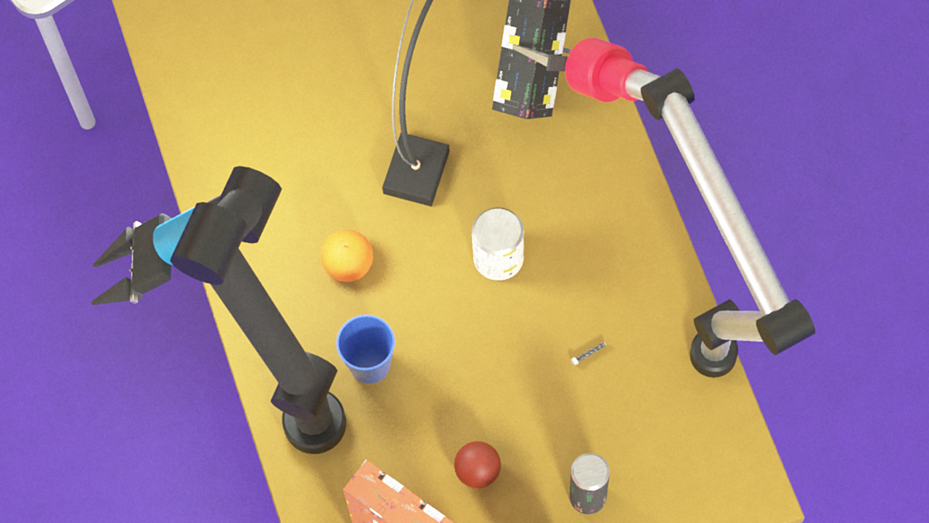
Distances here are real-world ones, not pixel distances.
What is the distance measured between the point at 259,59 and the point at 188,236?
865 mm

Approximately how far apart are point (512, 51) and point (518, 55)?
0.013 m

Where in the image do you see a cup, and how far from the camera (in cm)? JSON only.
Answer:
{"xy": [366, 347], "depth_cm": 333.3}

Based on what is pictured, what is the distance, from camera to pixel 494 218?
3.288 metres

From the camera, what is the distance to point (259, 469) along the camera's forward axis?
3.898 meters

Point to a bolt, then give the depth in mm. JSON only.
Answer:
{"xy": [587, 354], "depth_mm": 3316}

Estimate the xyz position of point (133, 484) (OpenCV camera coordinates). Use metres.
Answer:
(-0.565, 0.381, 3.894)

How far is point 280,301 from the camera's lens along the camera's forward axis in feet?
11.047

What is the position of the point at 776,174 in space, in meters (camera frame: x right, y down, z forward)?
(0.558, -0.155, 4.074)

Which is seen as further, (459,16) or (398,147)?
(459,16)

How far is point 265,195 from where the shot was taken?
9.498 ft

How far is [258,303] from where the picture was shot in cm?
284.0

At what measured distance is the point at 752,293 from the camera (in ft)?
9.623

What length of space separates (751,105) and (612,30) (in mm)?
292

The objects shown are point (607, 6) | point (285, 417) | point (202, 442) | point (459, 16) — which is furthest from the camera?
point (607, 6)

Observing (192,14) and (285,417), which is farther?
(192,14)

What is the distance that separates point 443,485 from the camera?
325.8 centimetres

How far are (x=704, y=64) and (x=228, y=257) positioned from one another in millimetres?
1660

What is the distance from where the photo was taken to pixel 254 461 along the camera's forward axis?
3.903 metres
